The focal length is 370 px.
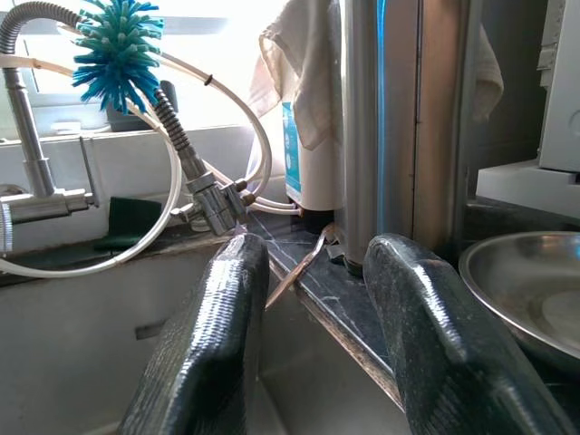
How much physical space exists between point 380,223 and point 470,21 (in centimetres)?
17.4

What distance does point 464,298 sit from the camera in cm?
6.6

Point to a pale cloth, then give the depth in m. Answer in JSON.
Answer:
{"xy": [304, 67], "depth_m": 0.352}

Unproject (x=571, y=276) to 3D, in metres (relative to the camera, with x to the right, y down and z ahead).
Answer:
(0.218, 0.047, 0.278)

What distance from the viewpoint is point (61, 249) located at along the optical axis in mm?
421

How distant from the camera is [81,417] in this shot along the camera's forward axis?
1.452ft

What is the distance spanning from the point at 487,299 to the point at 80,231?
1.439 ft

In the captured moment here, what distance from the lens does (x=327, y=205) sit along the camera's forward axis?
401 mm

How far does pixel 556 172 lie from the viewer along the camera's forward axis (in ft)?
1.566

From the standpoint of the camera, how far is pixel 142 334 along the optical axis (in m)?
0.445

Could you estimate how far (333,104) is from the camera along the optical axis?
0.340m

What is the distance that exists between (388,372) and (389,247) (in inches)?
5.96

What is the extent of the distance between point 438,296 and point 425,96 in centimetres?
25.1

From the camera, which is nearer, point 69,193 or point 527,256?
point 527,256

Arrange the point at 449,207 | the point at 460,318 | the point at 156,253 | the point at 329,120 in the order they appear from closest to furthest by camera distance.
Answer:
the point at 460,318 → the point at 449,207 → the point at 329,120 → the point at 156,253

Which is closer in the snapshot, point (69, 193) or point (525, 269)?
point (525, 269)

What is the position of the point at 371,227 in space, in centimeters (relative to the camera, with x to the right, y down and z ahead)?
(6.8, 0.9, 31.1)

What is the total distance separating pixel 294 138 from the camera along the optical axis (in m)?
0.417
